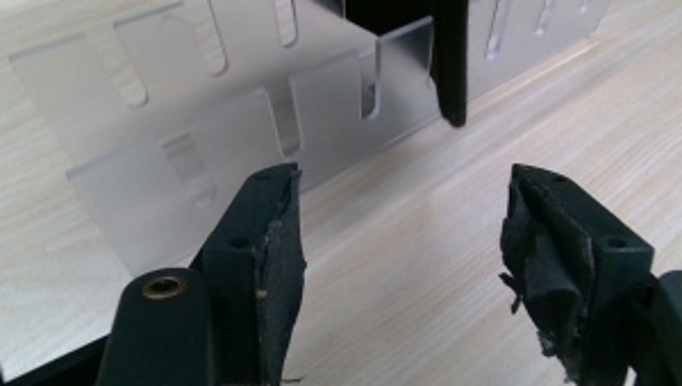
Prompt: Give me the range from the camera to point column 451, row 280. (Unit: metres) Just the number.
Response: 0.204

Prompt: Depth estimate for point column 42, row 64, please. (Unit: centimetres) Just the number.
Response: 18.2

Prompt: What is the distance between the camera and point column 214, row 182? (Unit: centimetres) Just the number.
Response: 18.2

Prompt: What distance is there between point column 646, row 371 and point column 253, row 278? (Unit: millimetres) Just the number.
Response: 59

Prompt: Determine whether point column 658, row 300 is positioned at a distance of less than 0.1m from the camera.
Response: yes

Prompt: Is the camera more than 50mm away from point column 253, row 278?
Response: yes

